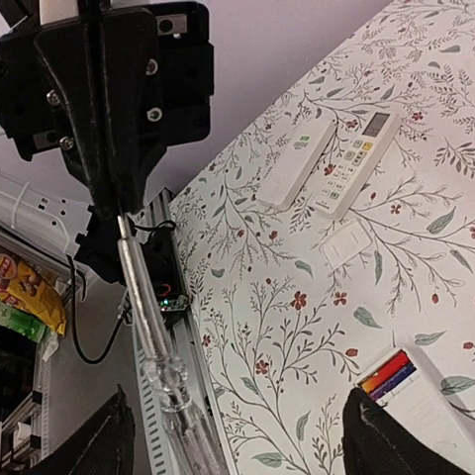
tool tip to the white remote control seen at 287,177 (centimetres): 34.8
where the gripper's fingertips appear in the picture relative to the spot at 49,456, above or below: above
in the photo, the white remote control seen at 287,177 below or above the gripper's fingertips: above
